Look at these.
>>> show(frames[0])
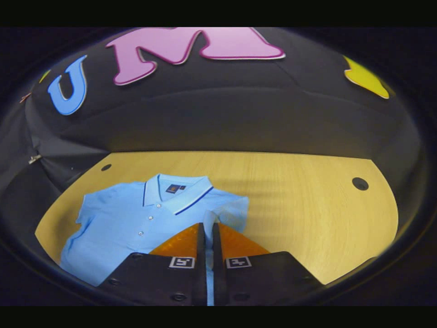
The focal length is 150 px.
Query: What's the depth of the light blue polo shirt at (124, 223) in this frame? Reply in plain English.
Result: Roughly 24.6 centimeters.
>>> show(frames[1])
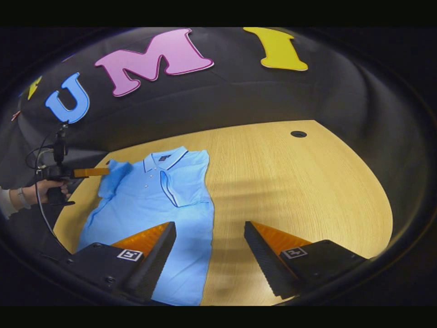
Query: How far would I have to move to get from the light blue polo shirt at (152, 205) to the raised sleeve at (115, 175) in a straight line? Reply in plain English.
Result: About 22.8 centimeters, straight-line.
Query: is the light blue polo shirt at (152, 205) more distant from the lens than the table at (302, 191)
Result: yes
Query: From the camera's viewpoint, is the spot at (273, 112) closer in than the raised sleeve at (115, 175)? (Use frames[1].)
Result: no
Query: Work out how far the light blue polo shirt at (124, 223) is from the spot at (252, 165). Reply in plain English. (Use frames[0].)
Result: Straight line: 36.1 centimeters.
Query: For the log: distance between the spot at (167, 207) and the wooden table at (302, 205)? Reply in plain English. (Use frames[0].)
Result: About 28.8 centimeters.
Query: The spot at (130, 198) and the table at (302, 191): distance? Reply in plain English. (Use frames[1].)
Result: Estimated: 44.9 centimeters.
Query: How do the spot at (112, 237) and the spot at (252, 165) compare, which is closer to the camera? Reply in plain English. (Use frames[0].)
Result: The spot at (112, 237), by the look of it.
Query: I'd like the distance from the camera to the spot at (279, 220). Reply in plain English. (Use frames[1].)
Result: The camera is 24.3 centimeters from the spot at (279, 220).
